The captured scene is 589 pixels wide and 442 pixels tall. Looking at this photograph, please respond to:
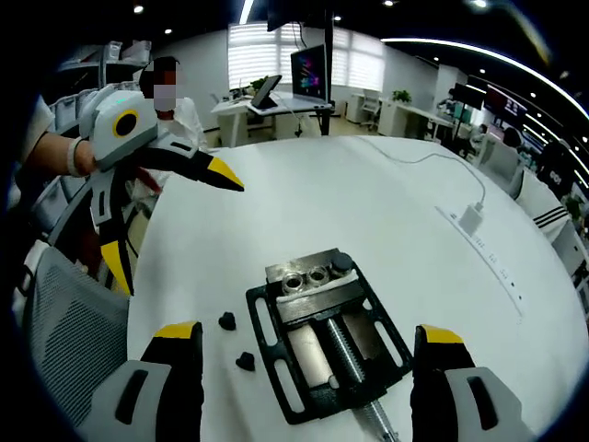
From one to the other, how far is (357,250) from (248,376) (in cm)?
20.5

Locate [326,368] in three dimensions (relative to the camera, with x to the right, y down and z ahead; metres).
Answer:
(0.019, 0.111, 0.132)

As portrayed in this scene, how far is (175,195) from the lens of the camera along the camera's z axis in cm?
36.0

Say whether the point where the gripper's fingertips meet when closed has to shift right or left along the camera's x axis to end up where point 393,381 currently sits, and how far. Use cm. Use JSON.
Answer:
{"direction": "right", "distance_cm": 7.3}

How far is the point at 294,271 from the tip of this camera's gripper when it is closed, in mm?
65

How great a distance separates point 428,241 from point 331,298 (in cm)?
21.6

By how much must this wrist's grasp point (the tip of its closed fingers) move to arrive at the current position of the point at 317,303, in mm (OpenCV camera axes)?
(7, -2, 34)

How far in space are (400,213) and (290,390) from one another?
1.054ft

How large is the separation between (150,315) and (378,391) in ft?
0.85

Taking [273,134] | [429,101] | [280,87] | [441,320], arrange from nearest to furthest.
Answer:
[441,320] → [273,134] → [280,87] → [429,101]

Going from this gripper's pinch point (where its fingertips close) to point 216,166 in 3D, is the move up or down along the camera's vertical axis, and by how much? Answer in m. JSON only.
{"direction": "up", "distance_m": 0.133}

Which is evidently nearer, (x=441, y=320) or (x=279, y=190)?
(x=441, y=320)

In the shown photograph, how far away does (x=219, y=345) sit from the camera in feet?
0.54

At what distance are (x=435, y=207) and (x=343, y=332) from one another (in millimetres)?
344

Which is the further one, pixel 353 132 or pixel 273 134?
pixel 353 132

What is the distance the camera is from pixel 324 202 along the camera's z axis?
0.34 m

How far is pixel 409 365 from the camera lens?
140 mm

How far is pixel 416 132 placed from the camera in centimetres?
307.4

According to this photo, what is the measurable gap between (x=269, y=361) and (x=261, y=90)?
0.86 meters

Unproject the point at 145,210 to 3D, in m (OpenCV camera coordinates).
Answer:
(-0.757, -0.111, 0.709)

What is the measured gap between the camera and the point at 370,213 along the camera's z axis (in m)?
0.32

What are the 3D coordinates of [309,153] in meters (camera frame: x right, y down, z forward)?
(0.017, -0.219, 0.504)

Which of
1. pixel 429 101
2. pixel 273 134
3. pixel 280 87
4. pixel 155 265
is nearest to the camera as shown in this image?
pixel 155 265

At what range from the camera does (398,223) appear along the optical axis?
0.996 ft

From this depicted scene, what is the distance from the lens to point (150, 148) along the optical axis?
0.471 ft

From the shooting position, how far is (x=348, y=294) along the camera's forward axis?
0.543 feet
